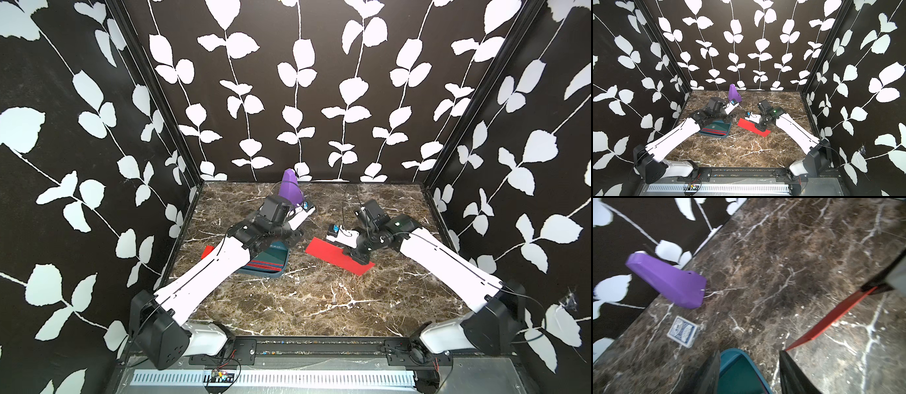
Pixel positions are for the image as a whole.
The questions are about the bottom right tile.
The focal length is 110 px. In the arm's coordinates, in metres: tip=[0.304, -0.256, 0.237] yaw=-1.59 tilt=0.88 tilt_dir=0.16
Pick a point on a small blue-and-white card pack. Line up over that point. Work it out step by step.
Small blue-and-white card pack: pixel (683, 331)
Going straight down, the gripper lands at: (764, 346)
Error right in the image ~ -0.250 m
Error up in the image ~ 0.042 m
Image right, in the arm's axes = (cos(yaw), sin(yaw)) = (cos(-1.59), sin(-1.59)) = (-0.019, -1.000)
Image up, in the arm's axes = (-sin(yaw), cos(yaw)) = (1.000, -0.019)
Move = error right * image right + error up * image up = -0.250 * (-0.019, -1.000) + 0.042 * (1.000, -0.019) = (0.047, 0.249) m
Goal = tip + move = (0.304, -0.256) + (0.047, 0.249) = (0.351, -0.007) m
Distance to move = sqrt(0.047**2 + 0.249**2) = 0.253 m
Already lined up (within 0.02 m)? 0.253 >= 0.02, so no
